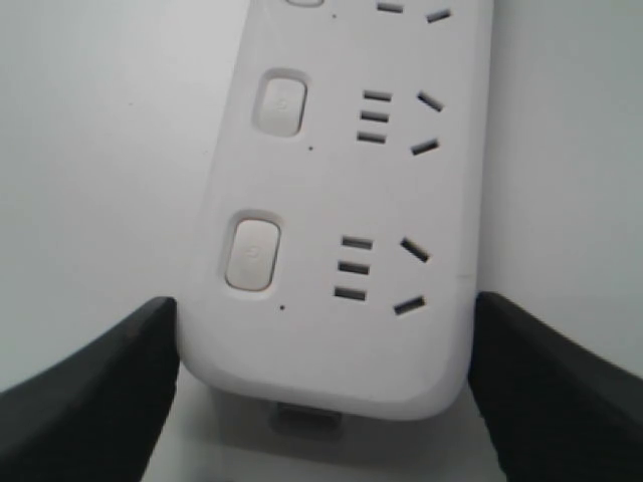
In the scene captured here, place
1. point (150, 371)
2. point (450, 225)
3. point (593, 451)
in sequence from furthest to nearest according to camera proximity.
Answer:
point (450, 225)
point (150, 371)
point (593, 451)

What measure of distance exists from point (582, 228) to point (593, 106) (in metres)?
0.044

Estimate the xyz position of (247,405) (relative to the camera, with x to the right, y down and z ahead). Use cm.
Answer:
(-1.0, 2.6, 7.1)

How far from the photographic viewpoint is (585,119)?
0.167 meters

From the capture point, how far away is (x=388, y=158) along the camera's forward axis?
12.8 cm

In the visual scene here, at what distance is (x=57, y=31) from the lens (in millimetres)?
176

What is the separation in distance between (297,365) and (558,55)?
5.87 inches

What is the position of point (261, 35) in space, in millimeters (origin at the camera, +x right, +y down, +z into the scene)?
(-16, -52, 140)

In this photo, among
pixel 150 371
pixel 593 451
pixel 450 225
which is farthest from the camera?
pixel 450 225

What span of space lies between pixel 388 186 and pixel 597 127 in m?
0.088

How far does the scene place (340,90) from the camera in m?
0.134

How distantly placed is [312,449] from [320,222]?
2.53 inches

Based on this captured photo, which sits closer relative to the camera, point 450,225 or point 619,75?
point 450,225

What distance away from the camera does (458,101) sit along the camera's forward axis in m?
0.134

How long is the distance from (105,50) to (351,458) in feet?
0.504

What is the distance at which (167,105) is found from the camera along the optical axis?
16.8 cm

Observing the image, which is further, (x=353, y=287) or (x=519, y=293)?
(x=519, y=293)

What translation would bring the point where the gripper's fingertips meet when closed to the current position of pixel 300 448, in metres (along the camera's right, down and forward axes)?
(-0.007, 0.031, 0.017)

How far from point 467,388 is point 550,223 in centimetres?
5.9

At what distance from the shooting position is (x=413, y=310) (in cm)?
11.6

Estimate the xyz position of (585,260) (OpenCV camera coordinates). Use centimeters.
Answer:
(8.1, 1.3, 15.2)

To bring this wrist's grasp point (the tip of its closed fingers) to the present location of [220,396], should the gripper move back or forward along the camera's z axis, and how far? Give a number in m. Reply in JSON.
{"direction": "back", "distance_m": 0.046}

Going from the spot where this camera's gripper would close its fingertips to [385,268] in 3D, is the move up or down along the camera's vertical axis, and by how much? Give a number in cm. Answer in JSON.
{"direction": "up", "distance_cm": 2.0}

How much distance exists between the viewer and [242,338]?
114mm

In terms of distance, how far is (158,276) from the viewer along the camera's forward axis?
0.150 metres

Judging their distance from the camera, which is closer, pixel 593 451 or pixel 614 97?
pixel 593 451

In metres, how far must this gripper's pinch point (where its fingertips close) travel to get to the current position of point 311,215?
0.033
